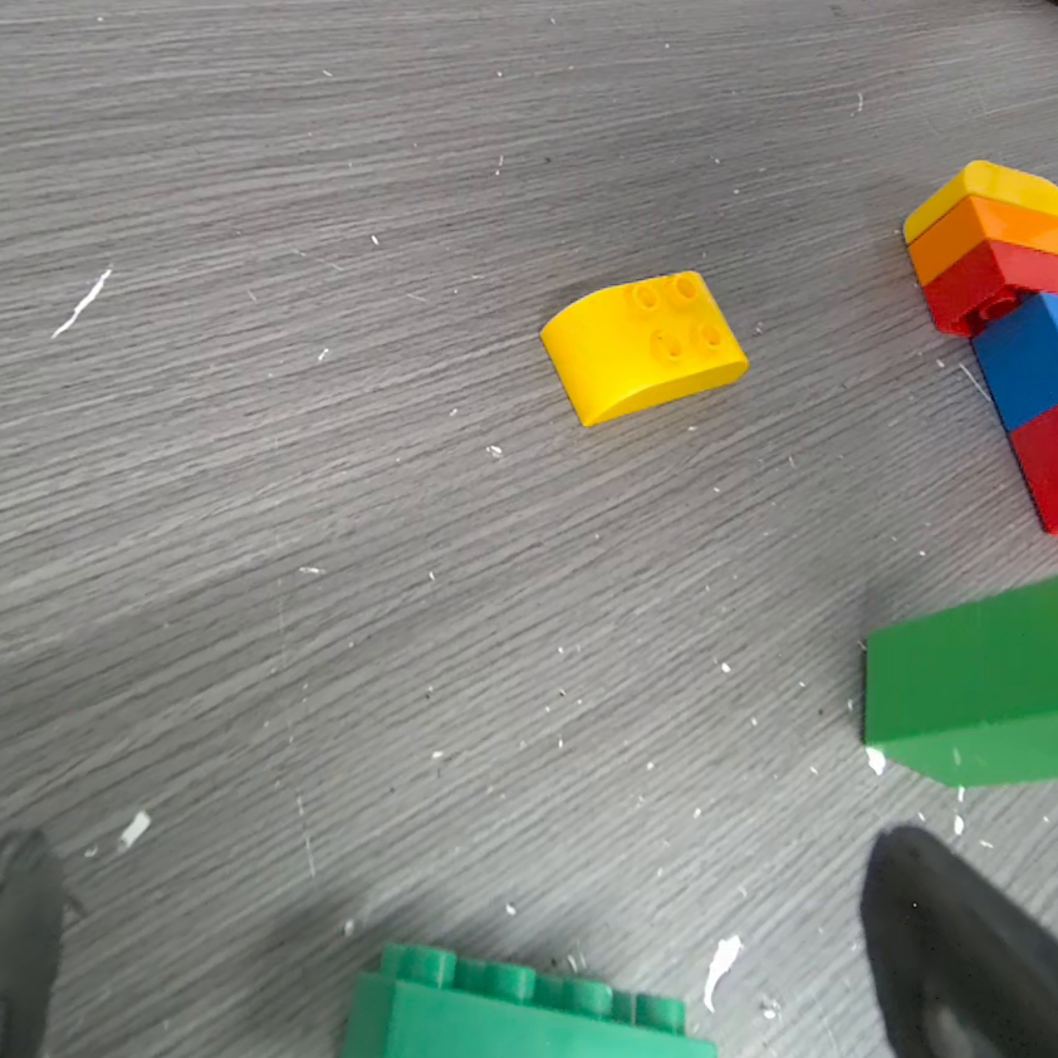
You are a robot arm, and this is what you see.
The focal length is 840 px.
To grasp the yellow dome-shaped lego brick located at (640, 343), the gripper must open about 3 cm.
